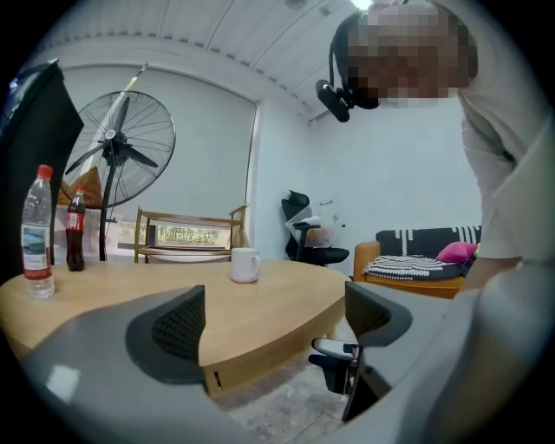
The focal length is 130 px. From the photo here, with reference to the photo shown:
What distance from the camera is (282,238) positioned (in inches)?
58.36

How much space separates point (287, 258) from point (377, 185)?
140.3cm

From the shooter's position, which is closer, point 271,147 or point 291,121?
point 271,147

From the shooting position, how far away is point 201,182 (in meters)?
1.147

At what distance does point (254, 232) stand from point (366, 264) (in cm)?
100.3

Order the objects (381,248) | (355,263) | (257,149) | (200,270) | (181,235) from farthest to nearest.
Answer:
(257,149) → (381,248) → (181,235) → (355,263) → (200,270)

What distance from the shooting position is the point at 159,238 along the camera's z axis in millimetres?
927

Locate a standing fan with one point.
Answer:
(120, 146)

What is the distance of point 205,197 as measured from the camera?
3.841 feet

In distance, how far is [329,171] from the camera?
1834mm

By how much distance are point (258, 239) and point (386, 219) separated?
142.3cm

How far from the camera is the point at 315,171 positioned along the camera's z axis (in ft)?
6.592

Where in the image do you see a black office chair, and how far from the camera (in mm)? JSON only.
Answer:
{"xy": [303, 233], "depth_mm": 1106}

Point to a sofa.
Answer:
(417, 256)

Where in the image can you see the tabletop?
(114, 291)

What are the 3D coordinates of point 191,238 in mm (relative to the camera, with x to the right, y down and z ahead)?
(-853, 156, 1116)

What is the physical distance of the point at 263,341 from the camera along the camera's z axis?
134 mm

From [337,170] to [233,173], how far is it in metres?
1.418

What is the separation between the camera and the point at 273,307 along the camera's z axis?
0.736ft

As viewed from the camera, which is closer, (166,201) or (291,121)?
(166,201)

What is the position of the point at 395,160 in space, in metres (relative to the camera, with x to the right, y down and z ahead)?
(1.357, -0.716, 1.153)
